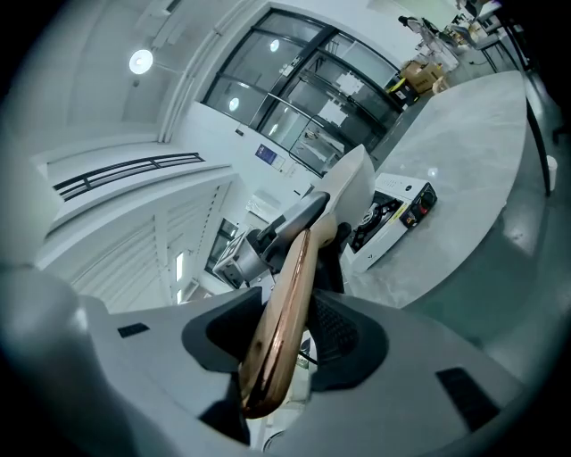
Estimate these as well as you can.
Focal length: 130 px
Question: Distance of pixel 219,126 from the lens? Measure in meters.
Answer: The image puts pixel 219,126 at a depth of 2.42 metres.

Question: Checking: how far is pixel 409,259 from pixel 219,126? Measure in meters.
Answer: As the crow flies, pixel 409,259 to pixel 219,126 is 3.60 metres.

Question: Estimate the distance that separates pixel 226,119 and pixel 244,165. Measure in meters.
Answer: The distance separating pixel 226,119 and pixel 244,165 is roughly 1.14 metres.

